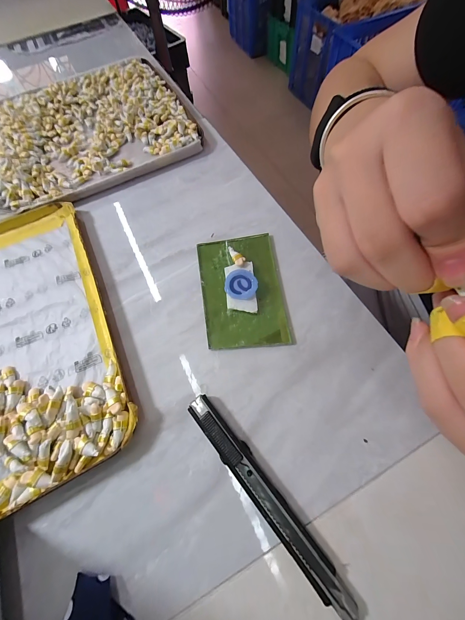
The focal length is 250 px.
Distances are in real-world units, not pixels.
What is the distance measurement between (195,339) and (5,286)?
0.184 metres

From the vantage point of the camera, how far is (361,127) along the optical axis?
0.102 m

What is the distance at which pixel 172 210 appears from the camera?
25.6 centimetres

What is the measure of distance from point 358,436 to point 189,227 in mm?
222

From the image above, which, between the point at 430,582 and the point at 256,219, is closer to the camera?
the point at 430,582

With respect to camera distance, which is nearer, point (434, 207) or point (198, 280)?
point (434, 207)

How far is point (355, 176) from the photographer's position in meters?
0.103

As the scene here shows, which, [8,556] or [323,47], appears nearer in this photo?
[8,556]

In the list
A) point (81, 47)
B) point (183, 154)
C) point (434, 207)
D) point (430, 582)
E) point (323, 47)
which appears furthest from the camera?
point (323, 47)

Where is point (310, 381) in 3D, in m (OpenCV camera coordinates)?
(0.057, 0.051, 0.190)

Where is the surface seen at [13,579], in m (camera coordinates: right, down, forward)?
(-0.129, 0.157, 0.158)

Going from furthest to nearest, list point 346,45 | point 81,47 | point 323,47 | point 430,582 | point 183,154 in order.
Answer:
point 323,47, point 346,45, point 81,47, point 183,154, point 430,582

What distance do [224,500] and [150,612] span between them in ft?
0.209

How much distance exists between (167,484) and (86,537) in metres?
0.054

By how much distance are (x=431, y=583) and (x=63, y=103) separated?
1.863 feet

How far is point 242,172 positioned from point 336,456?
0.903 ft

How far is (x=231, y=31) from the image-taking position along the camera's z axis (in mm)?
1730

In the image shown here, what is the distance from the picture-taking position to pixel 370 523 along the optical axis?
0.159 metres

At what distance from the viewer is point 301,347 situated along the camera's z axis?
0.198 m

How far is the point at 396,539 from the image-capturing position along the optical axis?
0.157m

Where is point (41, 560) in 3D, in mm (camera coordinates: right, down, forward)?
(-113, 147, 158)

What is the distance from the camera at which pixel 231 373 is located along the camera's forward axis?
0.637ft

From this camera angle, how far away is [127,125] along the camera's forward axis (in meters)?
0.296
